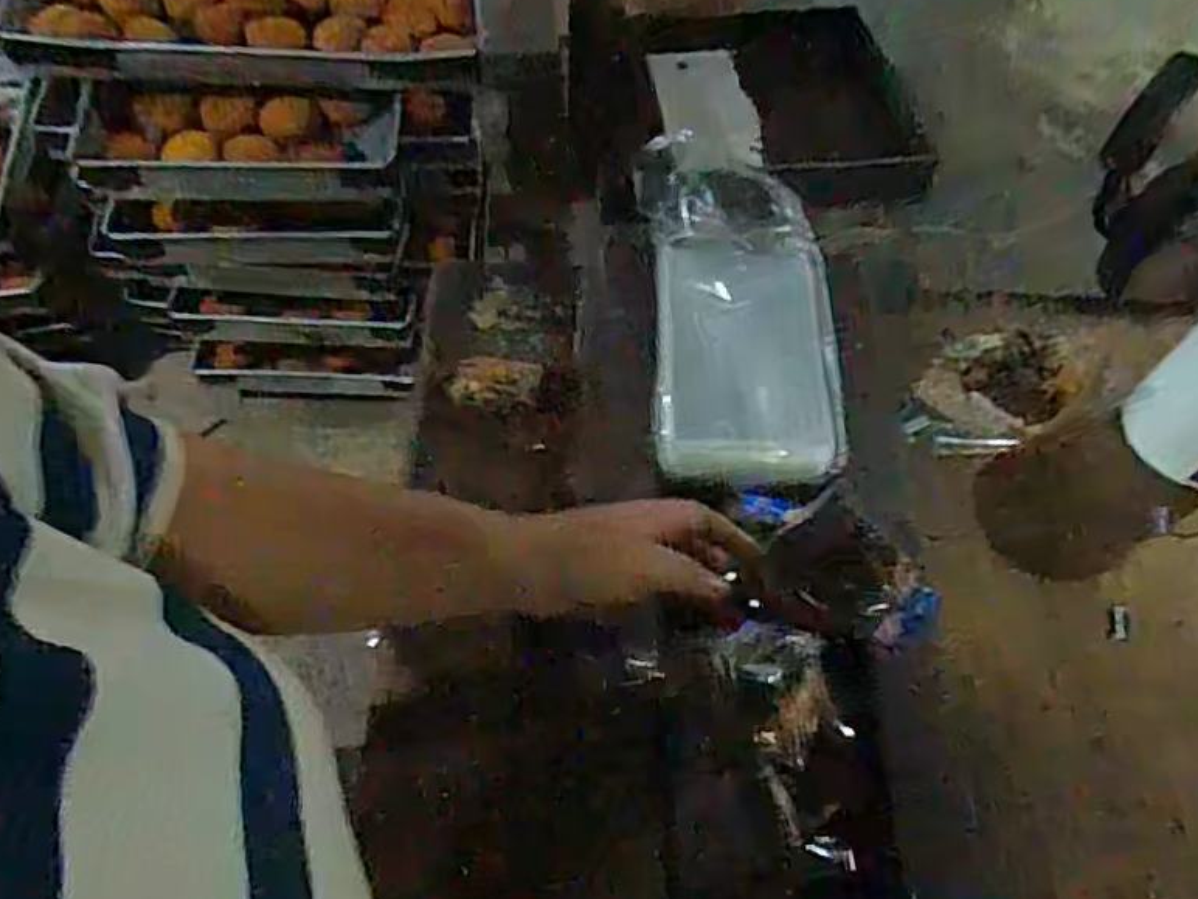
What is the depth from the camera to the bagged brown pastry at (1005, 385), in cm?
72.9
